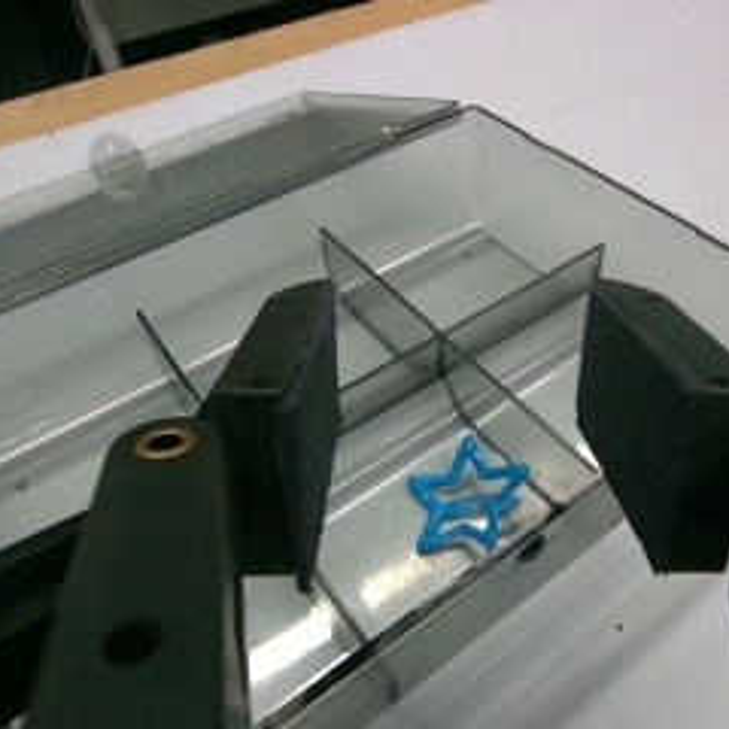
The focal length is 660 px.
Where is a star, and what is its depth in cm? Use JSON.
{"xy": [484, 505], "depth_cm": 16.2}
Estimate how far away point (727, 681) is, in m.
0.136
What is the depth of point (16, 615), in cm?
6.6
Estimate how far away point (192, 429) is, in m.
0.075
